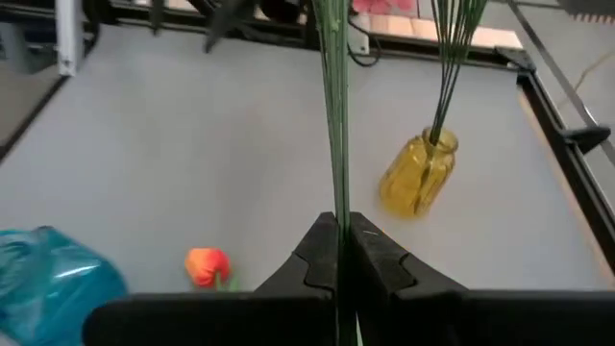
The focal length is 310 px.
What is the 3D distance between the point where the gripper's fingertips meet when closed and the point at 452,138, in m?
0.238

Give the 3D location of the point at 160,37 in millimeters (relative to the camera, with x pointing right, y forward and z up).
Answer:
(-253, 521, 230)

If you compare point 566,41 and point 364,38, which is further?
point 566,41

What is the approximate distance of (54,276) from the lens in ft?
0.669

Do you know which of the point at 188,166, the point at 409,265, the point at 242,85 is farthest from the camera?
the point at 242,85

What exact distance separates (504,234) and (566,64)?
8.865 feet

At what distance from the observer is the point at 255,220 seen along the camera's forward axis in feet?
1.160

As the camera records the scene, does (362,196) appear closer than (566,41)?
Yes

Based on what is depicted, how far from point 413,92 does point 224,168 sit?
0.320 metres

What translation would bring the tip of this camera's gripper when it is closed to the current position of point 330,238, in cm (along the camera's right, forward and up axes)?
(-0.6, -2.7, 0.2)

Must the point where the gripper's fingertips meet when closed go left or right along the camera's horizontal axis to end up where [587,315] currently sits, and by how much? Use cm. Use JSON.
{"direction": "right", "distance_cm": 2.0}

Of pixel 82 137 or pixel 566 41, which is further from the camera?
pixel 566 41

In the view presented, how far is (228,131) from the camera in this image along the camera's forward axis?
1.382ft

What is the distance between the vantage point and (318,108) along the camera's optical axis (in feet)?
1.513

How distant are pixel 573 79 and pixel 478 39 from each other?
2.284 m

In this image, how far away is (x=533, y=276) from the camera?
13.61 inches

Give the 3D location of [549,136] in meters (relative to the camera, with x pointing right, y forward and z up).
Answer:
(0.361, 0.467, 0.057)

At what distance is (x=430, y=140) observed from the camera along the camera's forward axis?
0.304 meters

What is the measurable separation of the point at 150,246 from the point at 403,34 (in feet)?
1.811

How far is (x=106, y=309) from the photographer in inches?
1.36

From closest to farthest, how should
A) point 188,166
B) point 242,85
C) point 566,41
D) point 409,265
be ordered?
point 409,265 → point 188,166 → point 242,85 → point 566,41

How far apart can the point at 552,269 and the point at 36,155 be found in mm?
624

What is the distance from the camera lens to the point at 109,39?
0.504m

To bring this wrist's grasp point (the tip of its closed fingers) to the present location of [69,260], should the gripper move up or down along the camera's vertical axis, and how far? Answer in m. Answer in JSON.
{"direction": "down", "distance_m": 0.042}

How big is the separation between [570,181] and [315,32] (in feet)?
1.431

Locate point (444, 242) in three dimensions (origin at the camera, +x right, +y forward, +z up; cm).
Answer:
(15.5, 36.0, -7.9)

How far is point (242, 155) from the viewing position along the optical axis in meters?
0.402
